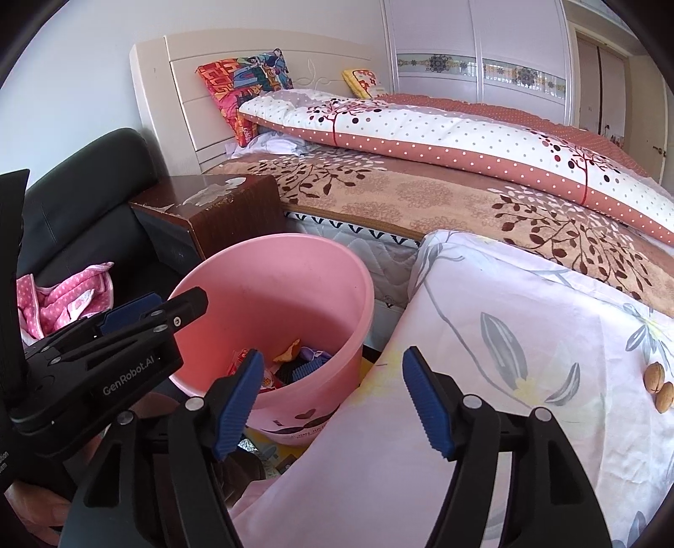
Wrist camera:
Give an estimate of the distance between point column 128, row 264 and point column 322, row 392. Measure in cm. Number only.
70

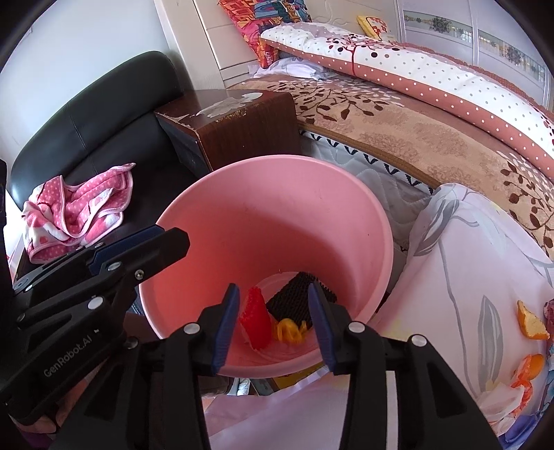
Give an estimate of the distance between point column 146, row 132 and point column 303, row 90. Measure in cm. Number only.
50

